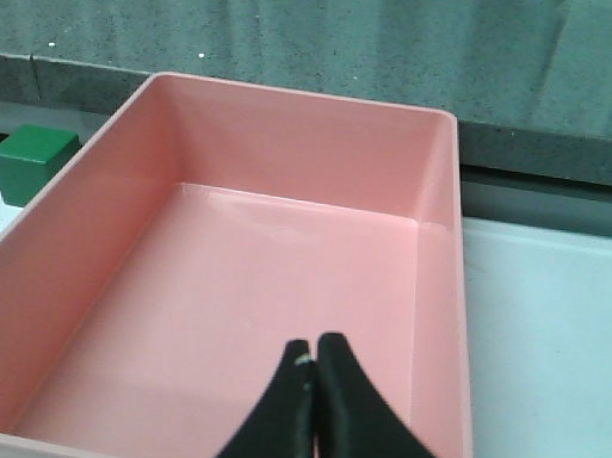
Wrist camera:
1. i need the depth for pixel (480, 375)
Roughly 0.382 metres
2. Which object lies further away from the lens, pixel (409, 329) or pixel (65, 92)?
Pixel (65, 92)
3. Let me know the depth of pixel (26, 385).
Roughly 0.333 metres
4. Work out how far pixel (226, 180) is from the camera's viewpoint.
Roughly 0.511 metres
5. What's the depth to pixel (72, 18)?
Roughly 0.560 metres
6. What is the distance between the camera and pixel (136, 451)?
Roughly 0.318 metres
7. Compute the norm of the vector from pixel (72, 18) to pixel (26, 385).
Roughly 0.372 metres
